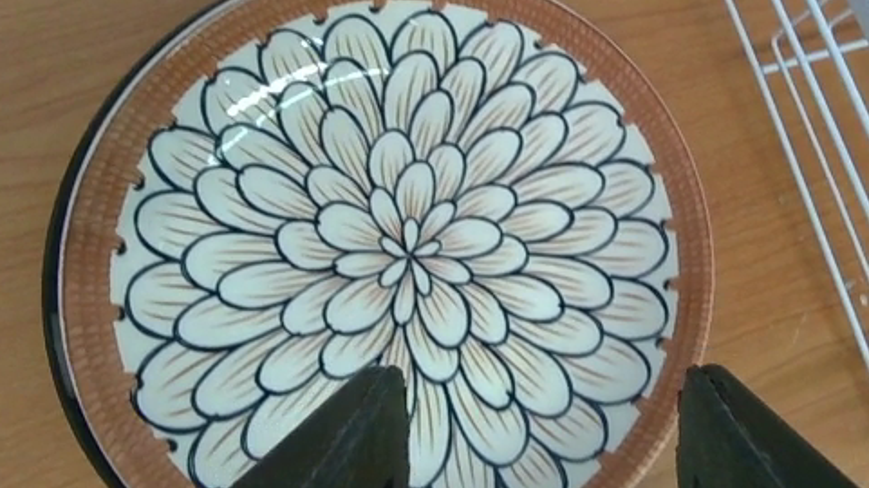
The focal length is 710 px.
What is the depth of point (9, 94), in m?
0.29
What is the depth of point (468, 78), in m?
0.27
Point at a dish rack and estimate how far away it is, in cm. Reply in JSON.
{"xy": [866, 15], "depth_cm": 23.0}
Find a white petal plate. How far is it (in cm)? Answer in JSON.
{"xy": [383, 257], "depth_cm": 25.1}
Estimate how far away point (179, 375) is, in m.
0.22
